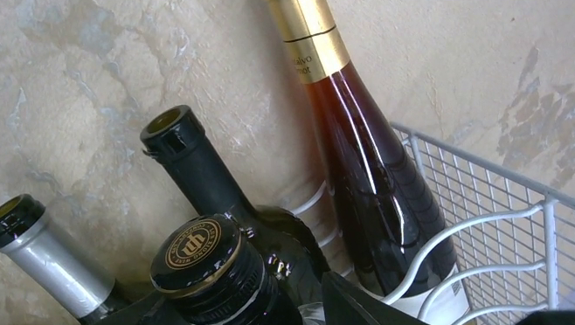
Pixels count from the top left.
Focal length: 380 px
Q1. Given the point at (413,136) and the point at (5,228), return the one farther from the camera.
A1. The point at (413,136), I'd say.

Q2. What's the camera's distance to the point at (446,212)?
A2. The depth is 359 millimetres.

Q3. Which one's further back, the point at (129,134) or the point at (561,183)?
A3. Probably the point at (561,183).

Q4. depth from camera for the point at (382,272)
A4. Approximately 251 millimetres.

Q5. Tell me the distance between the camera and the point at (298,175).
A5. Its depth is about 282 millimetres.

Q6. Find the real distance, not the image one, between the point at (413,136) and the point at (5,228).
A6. Looks like 251 millimetres.

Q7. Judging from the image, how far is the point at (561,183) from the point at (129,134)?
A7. My estimate is 424 millimetres.

